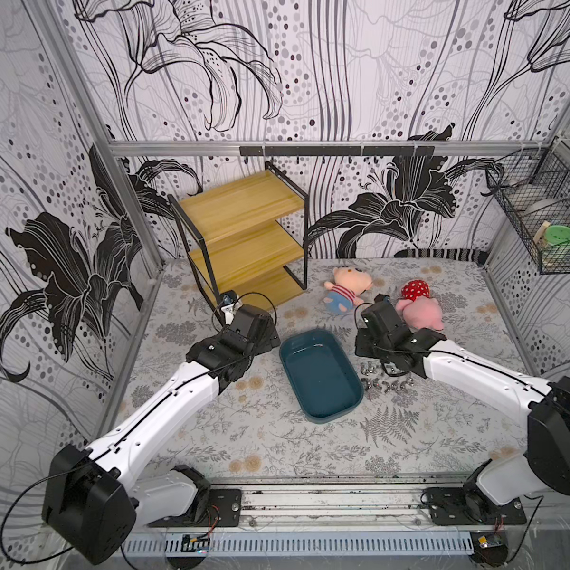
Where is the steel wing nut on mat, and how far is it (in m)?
(368, 370), 0.962 m
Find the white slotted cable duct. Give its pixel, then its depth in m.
(138, 543), 0.719 m
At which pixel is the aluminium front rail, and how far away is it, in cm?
(355, 507), 76.3 cm
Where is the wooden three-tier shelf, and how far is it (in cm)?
(248, 234), 108.4 cm
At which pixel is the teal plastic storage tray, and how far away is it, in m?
(327, 388), 0.928 m
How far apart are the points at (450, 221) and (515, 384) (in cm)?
78.7
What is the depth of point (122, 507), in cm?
42.4
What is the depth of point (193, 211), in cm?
87.0
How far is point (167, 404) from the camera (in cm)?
48.1
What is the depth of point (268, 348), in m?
0.735
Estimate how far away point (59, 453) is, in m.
0.410
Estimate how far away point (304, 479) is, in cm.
80.8
